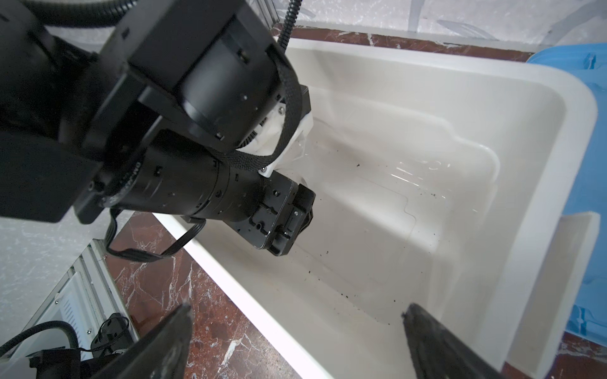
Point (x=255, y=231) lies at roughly 19.4 cm from the camera.
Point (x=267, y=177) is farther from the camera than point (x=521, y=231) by 8.3 cm.
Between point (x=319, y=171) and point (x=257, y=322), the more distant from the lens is point (x=319, y=171).
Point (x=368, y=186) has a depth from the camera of 32.7 cm.
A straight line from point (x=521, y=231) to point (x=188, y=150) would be 19.3 cm long.
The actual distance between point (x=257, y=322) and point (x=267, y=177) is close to 10.9 cm.
